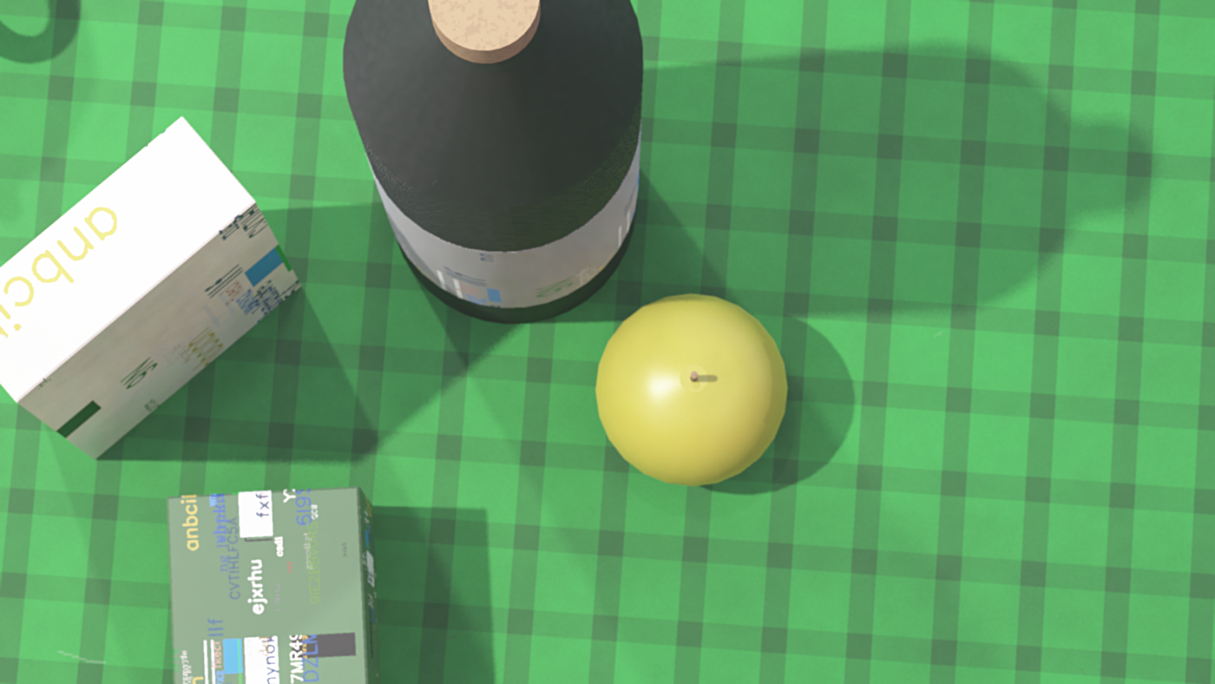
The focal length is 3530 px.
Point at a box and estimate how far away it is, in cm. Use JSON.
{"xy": [136, 292], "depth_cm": 108.5}
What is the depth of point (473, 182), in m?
1.014
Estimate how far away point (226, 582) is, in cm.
117.0
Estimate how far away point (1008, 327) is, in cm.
125.3
